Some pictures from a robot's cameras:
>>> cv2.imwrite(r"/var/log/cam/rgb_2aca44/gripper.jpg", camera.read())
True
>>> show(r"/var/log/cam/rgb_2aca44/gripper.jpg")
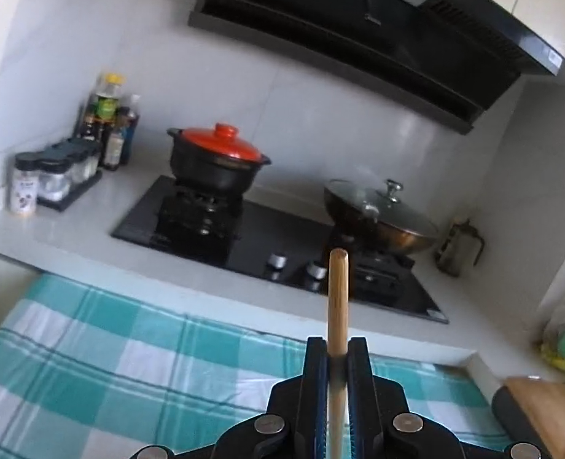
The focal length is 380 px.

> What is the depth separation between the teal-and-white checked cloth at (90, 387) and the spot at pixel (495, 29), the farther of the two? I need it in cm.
25.5
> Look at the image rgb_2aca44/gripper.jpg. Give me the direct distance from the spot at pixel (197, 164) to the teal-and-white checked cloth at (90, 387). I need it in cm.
50.4
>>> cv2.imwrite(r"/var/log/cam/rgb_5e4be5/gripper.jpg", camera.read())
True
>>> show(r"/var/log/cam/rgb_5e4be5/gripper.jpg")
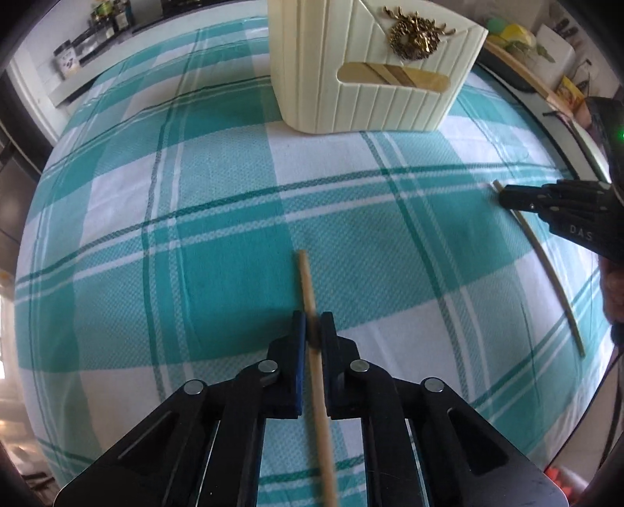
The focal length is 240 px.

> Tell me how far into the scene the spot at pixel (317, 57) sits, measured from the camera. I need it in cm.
11.0
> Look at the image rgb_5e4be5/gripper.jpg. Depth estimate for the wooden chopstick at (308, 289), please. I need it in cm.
13.0
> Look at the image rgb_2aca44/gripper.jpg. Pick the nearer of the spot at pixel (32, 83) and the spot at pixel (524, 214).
spot at pixel (32, 83)
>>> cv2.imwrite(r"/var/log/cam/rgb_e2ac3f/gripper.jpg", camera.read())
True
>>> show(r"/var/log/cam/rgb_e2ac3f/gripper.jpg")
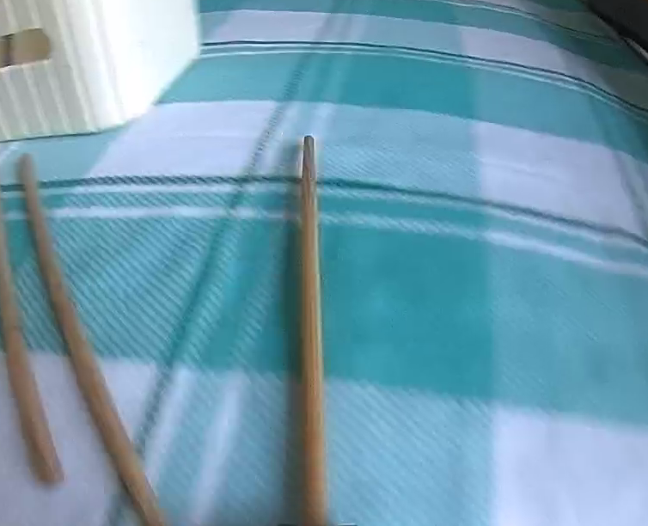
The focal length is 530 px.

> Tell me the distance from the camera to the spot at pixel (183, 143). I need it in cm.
24.7
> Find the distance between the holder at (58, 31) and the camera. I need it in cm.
21.7
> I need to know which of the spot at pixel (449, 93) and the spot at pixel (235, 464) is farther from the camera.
spot at pixel (449, 93)
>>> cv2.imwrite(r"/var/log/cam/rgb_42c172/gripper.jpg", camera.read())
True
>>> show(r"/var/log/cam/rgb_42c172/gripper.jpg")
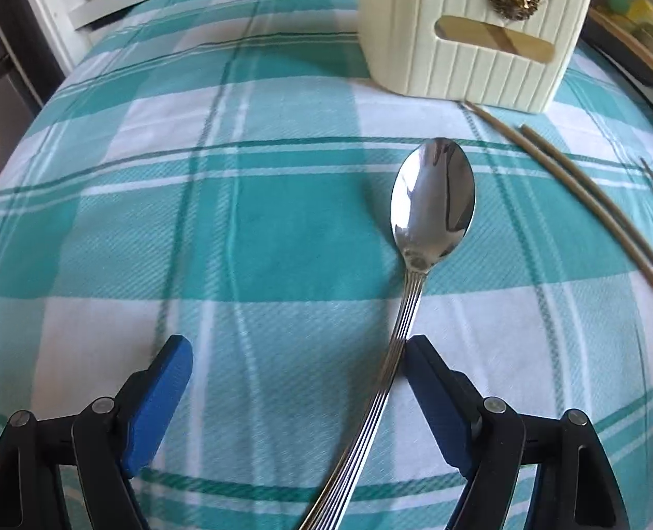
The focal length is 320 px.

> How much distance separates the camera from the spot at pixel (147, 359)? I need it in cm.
11.7
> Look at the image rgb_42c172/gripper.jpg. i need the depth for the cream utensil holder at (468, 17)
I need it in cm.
13.5
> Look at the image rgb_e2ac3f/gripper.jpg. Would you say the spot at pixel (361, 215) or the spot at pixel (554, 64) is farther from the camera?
spot at pixel (554, 64)
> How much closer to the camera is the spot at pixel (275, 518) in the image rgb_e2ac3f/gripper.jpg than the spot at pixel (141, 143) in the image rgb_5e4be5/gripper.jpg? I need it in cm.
5.1
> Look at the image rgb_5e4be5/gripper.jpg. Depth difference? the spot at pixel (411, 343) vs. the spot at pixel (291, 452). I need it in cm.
2.4
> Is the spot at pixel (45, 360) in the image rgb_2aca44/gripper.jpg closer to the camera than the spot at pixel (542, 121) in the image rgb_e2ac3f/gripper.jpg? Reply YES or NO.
NO
